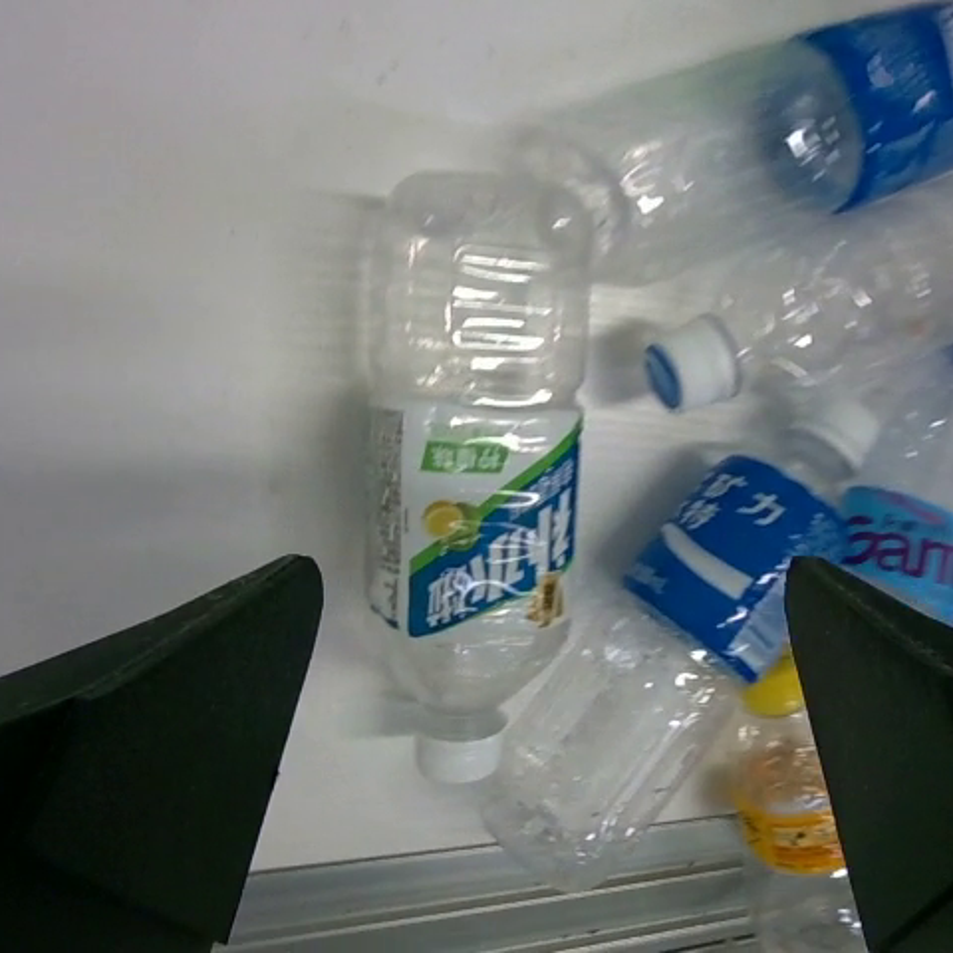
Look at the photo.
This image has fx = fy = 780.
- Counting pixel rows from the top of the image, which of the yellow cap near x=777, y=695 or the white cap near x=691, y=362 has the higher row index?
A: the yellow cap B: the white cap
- A
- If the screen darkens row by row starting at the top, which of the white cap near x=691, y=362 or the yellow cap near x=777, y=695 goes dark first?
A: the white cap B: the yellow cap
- A
